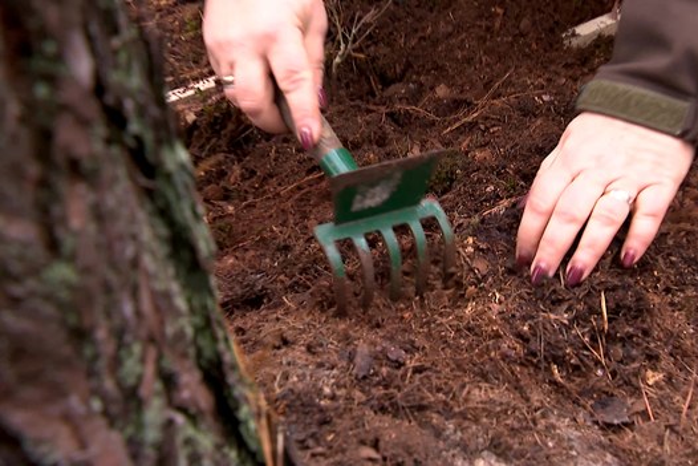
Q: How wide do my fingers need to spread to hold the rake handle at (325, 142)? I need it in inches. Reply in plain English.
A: Just about 1.0 inches.
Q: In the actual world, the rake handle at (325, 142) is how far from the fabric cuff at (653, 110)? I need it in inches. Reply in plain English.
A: 10.2 inches
